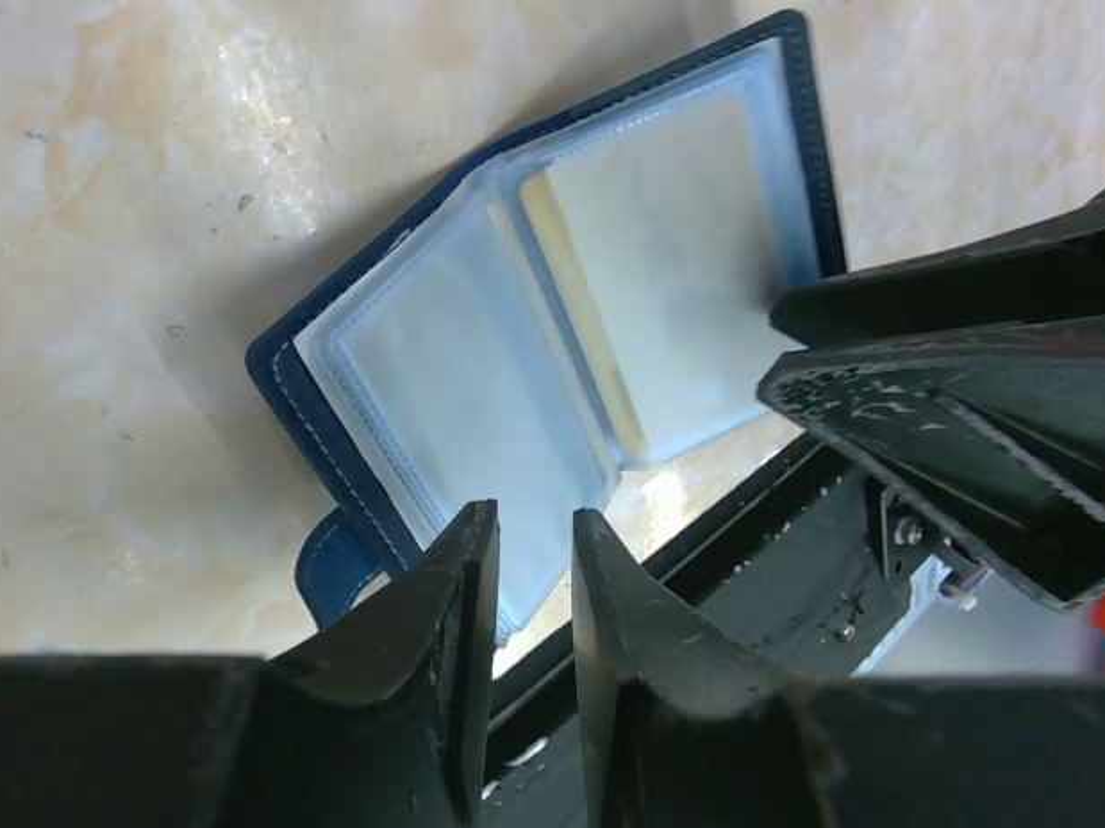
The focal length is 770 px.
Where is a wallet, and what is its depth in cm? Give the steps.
Location: (534, 343)
Edge pixels: (297, 564), (819, 106)
Size in the image = √((819 − 297)² + (564 − 106)²) = 694 px
Real size ≈ 15.7 cm
Distance = focal length × real size / size in the image = 770 × 15.7 / 694 = 17.4 cm
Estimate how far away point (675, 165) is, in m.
0.177
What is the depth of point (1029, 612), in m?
0.527
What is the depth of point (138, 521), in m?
0.155
